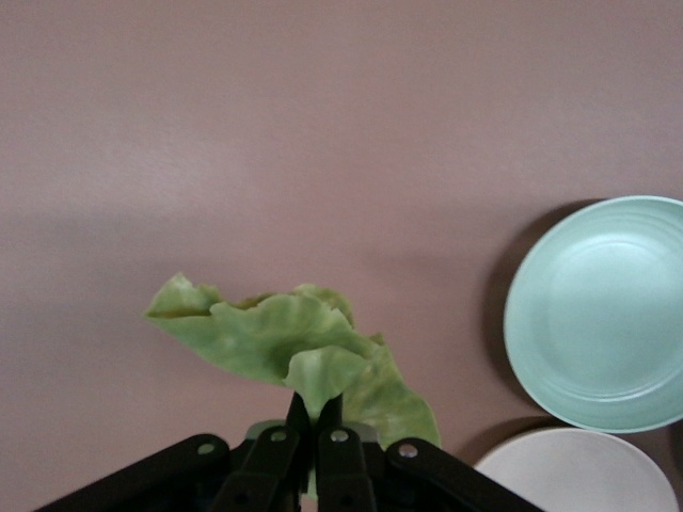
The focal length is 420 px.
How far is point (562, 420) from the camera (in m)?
0.374
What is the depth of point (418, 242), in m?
0.352
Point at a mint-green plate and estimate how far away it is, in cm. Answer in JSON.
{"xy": [593, 308], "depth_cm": 35.0}
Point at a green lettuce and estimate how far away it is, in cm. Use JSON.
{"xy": [295, 340], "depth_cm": 13.2}
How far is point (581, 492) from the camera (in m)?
0.376
